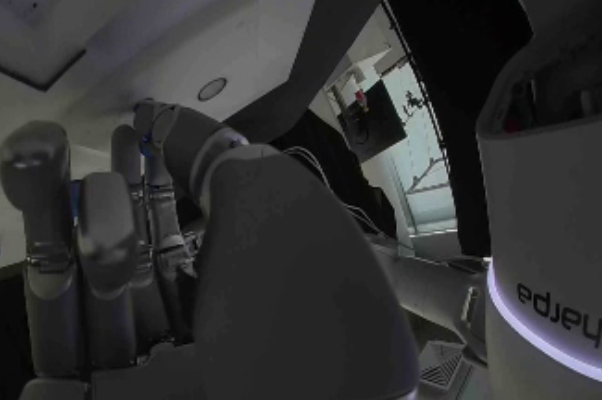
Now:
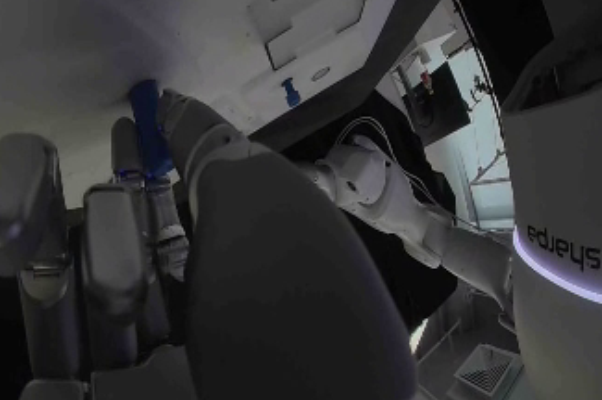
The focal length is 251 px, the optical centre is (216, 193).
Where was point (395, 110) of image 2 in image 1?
[330, 129]
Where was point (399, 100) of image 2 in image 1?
[334, 120]
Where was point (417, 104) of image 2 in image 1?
[352, 122]
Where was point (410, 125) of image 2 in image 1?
[346, 143]
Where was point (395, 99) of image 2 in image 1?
[330, 118]
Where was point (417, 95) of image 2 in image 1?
[352, 113]
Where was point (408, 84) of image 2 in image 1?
[343, 103]
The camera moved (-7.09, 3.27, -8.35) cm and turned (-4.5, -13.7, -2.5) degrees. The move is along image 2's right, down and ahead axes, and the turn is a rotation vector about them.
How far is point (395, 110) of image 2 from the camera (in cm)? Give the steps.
Match in image 1: (330, 129)
Lens distortion: too large to triangulate
Depth by eye ≈ 139.3 cm
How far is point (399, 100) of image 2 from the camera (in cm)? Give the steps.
Match in image 1: (334, 120)
Lens distortion: too large to triangulate
Depth by eye ≈ 141.4 cm
